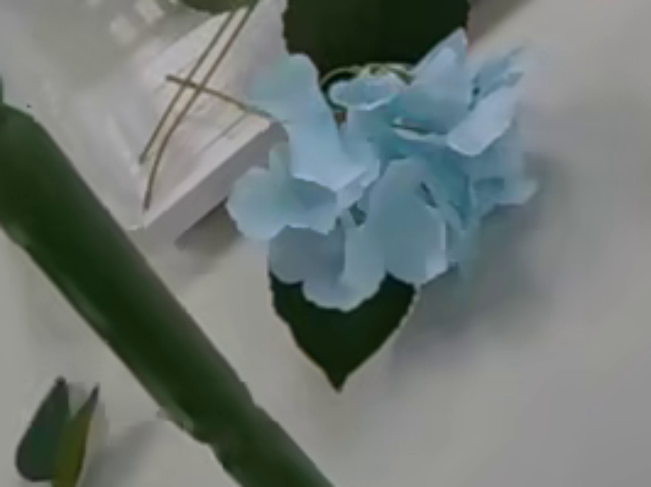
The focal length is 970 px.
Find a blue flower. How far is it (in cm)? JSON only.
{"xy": [353, 187], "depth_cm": 38.7}
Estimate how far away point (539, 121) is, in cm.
49.9
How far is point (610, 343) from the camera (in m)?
0.387
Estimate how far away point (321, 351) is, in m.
0.419
